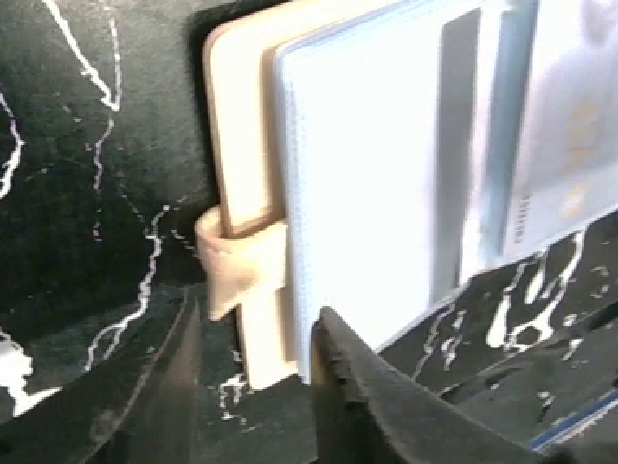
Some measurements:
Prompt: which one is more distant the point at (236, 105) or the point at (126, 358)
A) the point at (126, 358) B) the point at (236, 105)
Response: B) the point at (236, 105)

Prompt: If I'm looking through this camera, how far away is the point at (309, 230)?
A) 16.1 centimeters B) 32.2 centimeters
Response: A) 16.1 centimeters

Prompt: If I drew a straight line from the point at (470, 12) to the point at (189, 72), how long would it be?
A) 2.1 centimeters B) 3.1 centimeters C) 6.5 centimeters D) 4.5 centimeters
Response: C) 6.5 centimeters

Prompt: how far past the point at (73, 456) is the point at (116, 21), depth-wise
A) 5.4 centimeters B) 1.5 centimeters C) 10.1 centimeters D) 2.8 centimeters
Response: A) 5.4 centimeters

